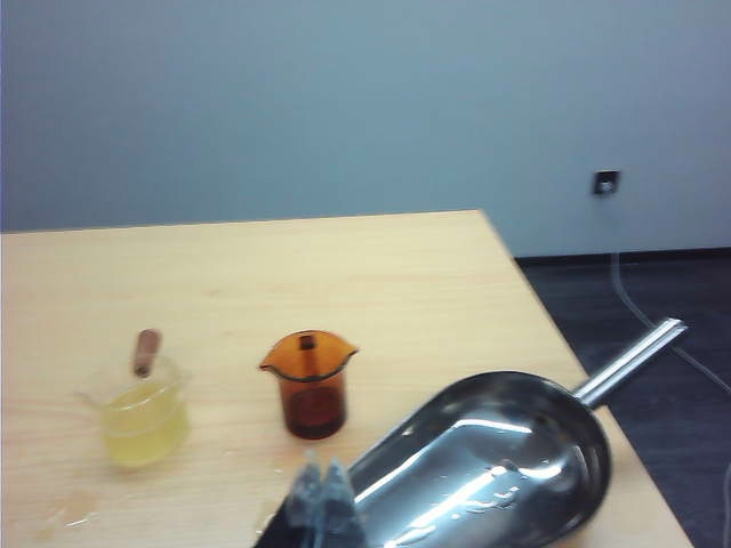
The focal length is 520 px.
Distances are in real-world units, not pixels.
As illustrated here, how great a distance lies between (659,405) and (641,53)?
3.710ft

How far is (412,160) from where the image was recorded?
1.835 metres

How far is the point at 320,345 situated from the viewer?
1.319 feet

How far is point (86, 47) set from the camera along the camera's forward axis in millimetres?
1576

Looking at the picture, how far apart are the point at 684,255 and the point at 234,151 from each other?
5.971 ft

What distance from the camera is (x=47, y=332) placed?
511 millimetres

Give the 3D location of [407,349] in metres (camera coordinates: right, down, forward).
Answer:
(0.032, 0.071, 0.477)

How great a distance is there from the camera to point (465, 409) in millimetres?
364

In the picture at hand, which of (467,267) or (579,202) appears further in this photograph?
(579,202)

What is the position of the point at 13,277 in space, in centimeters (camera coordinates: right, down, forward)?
(-41.7, 0.7, 60.6)

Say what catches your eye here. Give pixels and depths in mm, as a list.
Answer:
- shiny metal scoop [491, 457]: 345 mm

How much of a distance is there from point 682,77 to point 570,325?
0.929m

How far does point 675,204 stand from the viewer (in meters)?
2.029

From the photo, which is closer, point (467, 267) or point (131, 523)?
point (131, 523)

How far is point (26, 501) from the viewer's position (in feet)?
1.131

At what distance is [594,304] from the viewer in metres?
1.900

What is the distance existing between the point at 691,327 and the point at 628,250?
456mm

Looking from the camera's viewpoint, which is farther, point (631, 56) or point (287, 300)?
point (631, 56)
